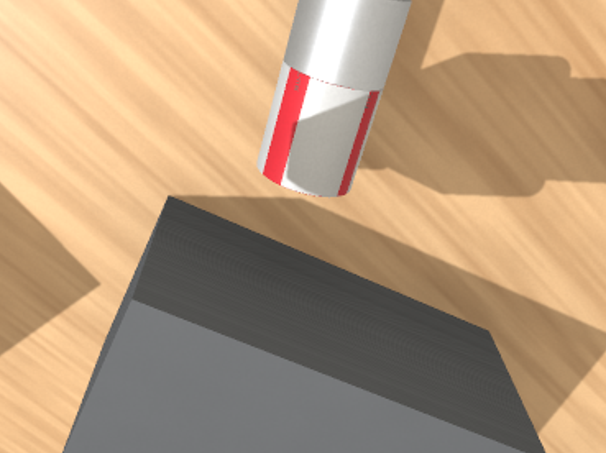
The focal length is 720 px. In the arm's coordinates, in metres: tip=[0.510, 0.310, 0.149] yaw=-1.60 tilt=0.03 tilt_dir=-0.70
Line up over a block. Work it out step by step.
Block: pixel (303, 407)
Where the gripper would land: (317, 161)
Offset right in the picture ≈ -0.003 m
Offset up in the picture ≈ -0.050 m
Picture right, in the arm's axes = (cos(yaw), sin(yaw)) = (cos(-1.60), sin(-1.60)) = (-0.029, -1.000)
Picture up, in the arm's axes = (-sin(yaw), cos(yaw)) = (1.000, -0.029)
Move = offset right · picture right + offset up · picture up = -0.003 · (-0.029, -1.000) + (-0.050) · (1.000, -0.029) = (-0.050, 0.004) m
Target = tip + move = (0.510, 0.310) + (-0.050, 0.004) = (0.460, 0.314) m
Distance to move = √((-0.050)² + 0.004²) = 0.050 m
Lined up already (within 0.02 m)? 0.050 ≥ 0.02, so no
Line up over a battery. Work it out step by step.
Battery: pixel (330, 82)
Where the gripper would land: (317, 161)
Offset right in the picture ≈ 0.001 m
Offset up in the picture ≈ 0.020 m
Picture right, in the arm's axes = (cos(yaw), sin(yaw)) = (cos(-1.60), sin(-1.60)) = (-0.029, -1.000)
Picture up, in the arm's axes = (-sin(yaw), cos(yaw)) = (1.000, -0.029)
Move = offset right · picture right + offset up · picture up = 0.001 · (-0.029, -1.000) + 0.020 · (1.000, -0.029) = (0.020, -0.002) m
Target = tip + move = (0.510, 0.310) + (0.020, -0.002) = (0.530, 0.308) m
Distance to move = √(0.020² + (-0.002)²) = 0.02010 m
Lined up already (within 0.02 m)? 0.02010 ≥ 0.02, so no
